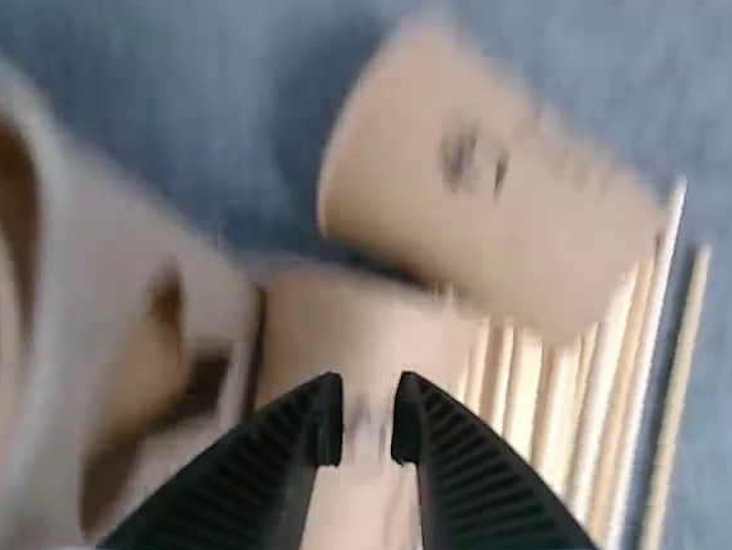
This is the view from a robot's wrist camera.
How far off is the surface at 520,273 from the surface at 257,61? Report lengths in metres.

0.148 m.

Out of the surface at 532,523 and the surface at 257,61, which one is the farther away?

The surface at 257,61.

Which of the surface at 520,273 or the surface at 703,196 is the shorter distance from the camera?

The surface at 520,273.

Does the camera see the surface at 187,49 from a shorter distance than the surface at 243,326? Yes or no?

No.

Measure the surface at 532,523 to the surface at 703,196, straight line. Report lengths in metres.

0.189 m.

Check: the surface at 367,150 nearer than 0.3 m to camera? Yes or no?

Yes.

